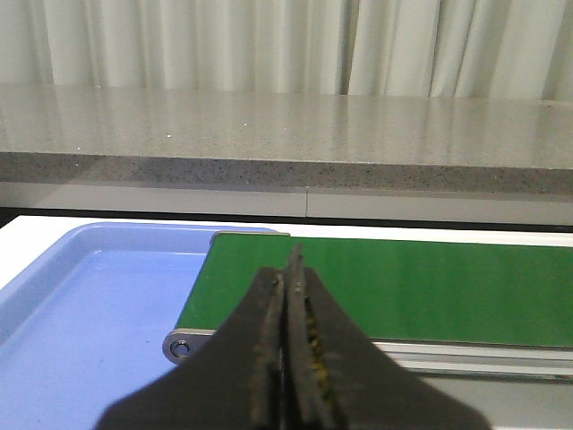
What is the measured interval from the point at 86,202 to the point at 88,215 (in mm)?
22

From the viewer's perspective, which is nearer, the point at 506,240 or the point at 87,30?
the point at 506,240

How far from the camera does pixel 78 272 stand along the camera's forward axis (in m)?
0.495

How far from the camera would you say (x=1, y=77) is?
3.675ft

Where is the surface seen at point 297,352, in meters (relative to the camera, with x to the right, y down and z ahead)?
(0.002, 0.030, 0.084)

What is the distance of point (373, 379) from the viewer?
0.220 feet

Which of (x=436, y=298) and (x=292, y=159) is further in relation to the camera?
(x=292, y=159)

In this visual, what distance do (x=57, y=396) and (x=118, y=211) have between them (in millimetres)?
334

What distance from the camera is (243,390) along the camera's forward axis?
0.209 ft

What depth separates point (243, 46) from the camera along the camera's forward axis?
111.6cm

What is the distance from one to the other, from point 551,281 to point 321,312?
0.365 metres

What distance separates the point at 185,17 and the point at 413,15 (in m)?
0.556

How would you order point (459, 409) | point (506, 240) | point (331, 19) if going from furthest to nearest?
1. point (331, 19)
2. point (506, 240)
3. point (459, 409)

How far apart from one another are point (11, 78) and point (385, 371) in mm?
1317

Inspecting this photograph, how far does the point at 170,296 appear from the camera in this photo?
45.6 centimetres

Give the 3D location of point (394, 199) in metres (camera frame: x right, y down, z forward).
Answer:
(0.152, 0.006, 0.623)

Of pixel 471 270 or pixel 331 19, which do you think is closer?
pixel 471 270

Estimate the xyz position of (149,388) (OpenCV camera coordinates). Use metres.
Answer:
(-0.020, 0.028, 0.064)

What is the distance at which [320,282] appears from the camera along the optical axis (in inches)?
4.21

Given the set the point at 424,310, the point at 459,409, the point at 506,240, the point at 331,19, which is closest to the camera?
the point at 459,409

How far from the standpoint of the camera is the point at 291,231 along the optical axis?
23.92 inches

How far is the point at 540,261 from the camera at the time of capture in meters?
0.411

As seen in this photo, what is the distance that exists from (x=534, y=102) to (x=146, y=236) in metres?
1.022
